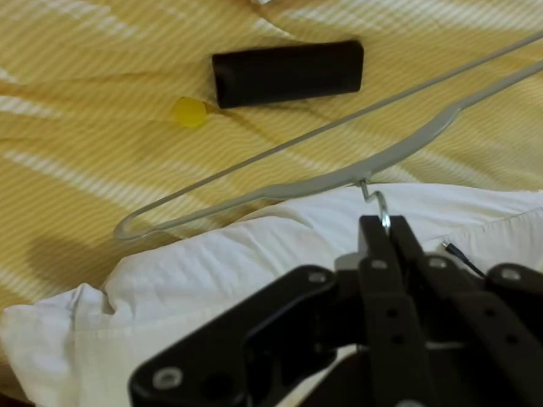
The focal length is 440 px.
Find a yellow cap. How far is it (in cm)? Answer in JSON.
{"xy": [189, 111], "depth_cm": 46.1}
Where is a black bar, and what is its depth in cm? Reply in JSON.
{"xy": [288, 74], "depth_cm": 45.5}
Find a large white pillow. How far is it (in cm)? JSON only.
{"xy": [188, 268], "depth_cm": 45.4}
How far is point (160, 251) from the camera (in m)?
0.479
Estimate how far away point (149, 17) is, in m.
0.382
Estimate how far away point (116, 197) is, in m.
0.486
